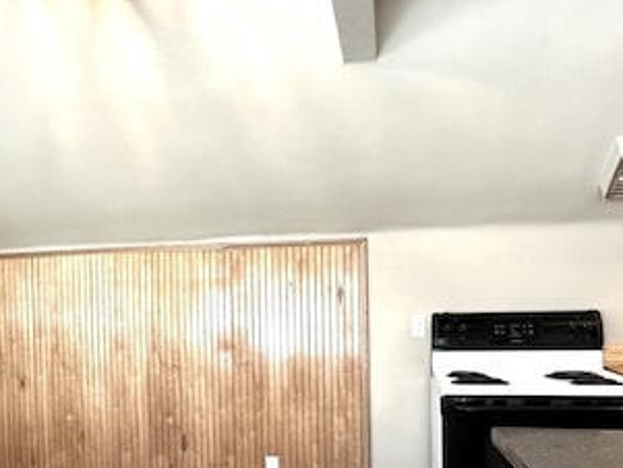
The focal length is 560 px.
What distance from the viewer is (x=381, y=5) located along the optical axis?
2.19 m

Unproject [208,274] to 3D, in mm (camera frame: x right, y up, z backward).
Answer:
(-634, -258, -3276)

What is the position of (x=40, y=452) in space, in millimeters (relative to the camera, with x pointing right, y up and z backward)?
(-1749, -1402, -3193)

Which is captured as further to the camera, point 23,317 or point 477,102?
point 23,317

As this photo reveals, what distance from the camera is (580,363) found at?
298 centimetres

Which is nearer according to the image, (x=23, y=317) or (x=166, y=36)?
(x=166, y=36)

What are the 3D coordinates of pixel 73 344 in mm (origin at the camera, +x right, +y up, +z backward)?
(-1522, -707, -3294)

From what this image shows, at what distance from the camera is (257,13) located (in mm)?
2235

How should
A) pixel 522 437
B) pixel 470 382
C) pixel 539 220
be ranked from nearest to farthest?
pixel 522 437, pixel 470 382, pixel 539 220

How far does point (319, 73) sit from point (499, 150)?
0.92 m

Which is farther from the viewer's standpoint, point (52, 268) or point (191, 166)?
point (52, 268)

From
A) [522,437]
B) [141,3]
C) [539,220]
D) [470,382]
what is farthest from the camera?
[539,220]

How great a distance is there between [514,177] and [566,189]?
28 cm

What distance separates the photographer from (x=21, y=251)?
342 centimetres

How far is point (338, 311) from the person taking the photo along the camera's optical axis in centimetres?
317

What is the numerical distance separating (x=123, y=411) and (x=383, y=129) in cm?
220

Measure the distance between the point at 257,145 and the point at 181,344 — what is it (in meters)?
1.29

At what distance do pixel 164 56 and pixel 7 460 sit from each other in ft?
8.84

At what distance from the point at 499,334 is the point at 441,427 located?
2.65ft

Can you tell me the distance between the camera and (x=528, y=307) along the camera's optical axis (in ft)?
10.2

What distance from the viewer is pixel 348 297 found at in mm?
3182

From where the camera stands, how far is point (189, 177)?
9.52ft

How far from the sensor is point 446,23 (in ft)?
7.44
